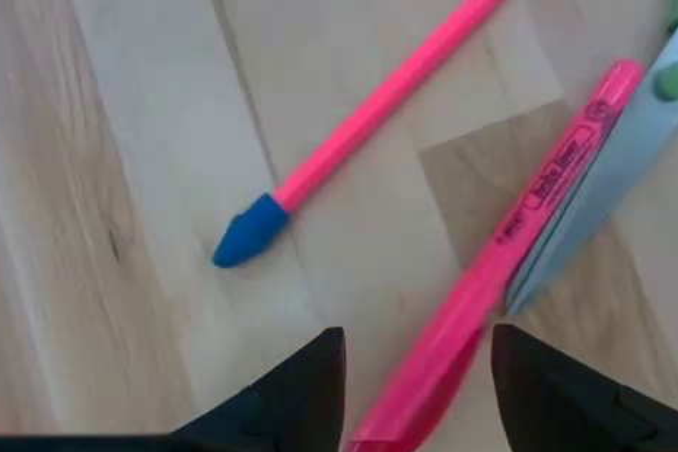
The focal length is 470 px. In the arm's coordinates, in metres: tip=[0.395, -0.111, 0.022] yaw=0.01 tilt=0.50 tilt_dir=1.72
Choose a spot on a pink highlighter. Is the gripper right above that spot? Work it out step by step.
Pink highlighter: pixel (401, 420)
Spot straight below the gripper: (424, 348)
Offset right in the image ≈ -0.006 m
Offset up in the image ≈ -0.020 m
Image right, in the arm's axes = (cos(yaw), sin(yaw)) = (cos(0.01), sin(0.01)) = (1.000, 0.010)
Image up, in the arm's axes = (-sin(yaw), cos(yaw)) = (-0.010, 1.000)
Move = offset right × image right + offset up × image up = -0.006 × (1.000, 0.010) + (-0.020) × (-0.010, 1.000) = (-0.006, -0.020) m
New position = tip + move = (0.395, -0.111) + (-0.006, -0.020) = (0.389, -0.131) m
Distance to move = √((-0.006)² + (-0.020)²) = 0.021 m
Lined up (within 0.02 m)? 0.021 ≥ 0.02, so no
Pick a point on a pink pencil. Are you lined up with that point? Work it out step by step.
Pink pencil: pixel (255, 226)
Spot straight below the gripper: (424, 348)
Offset right in the image ≈ -0.048 m
Offset up in the image ≈ 0.033 m
Image right, in the arm's axes = (cos(yaw), sin(yaw)) = (cos(0.01), sin(0.01)) = (1.000, 0.010)
Image up, in the arm's axes = (-sin(yaw), cos(yaw)) = (-0.010, 1.000)
Move = offset right × image right + offset up × image up = -0.048 × (1.000, 0.010) + 0.033 × (-0.010, 1.000) = (-0.048, 0.033) m
New position = tip + move = (0.395, -0.111) + (-0.048, 0.033) = (0.347, -0.078) m
Distance to move = √((-0.048)² + 0.033²) = 0.058 m
Lined up (within 0.02 m)? 0.058 ≥ 0.02, so no
